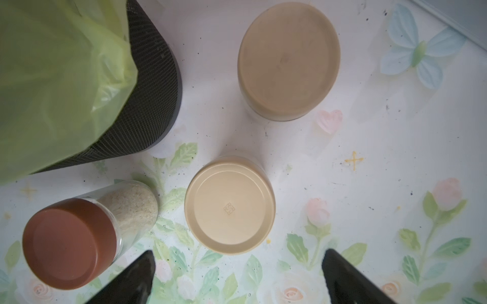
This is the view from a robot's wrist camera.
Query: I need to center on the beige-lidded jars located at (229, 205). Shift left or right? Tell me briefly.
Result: From what I can see, left.
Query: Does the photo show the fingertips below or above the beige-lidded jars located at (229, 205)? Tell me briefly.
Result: The fingertips appear below the beige-lidded jars located at (229, 205) in the photo.
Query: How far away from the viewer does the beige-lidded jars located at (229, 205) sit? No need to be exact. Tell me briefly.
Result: It's about 0.15m away.
